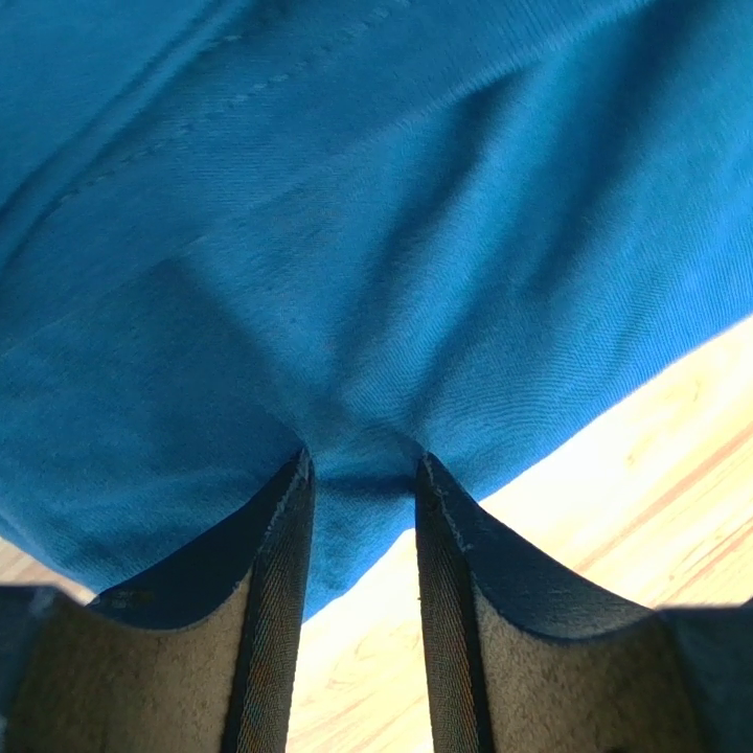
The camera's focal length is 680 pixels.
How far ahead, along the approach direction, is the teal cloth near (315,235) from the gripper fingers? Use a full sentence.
Moving straight along its axis, the tool tip reaches the level of the teal cloth near (315,235) after 2.2 centimeters.
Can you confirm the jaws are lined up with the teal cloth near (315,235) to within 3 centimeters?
No.
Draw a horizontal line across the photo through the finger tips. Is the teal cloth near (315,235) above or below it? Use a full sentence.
In the photo, the teal cloth near (315,235) is above the finger tips.
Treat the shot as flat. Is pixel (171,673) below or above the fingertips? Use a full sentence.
In the shot, pixel (171,673) is below the fingertips.
